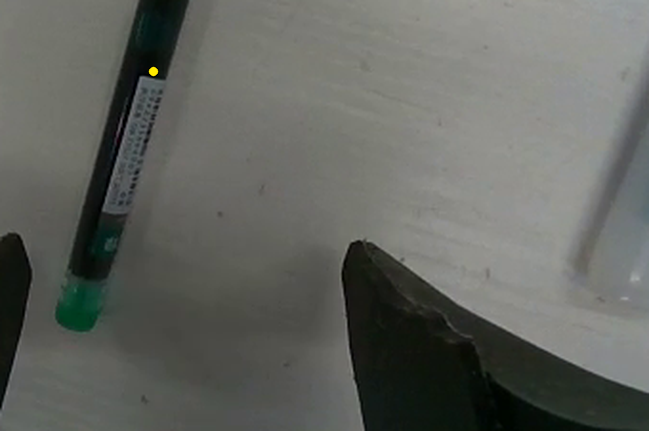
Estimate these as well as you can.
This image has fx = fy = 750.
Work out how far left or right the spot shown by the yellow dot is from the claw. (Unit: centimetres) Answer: 0.6 cm to the left to line up with the spot shown by the yellow dot.
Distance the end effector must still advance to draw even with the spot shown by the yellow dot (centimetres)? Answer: Something like 2.9 cm.
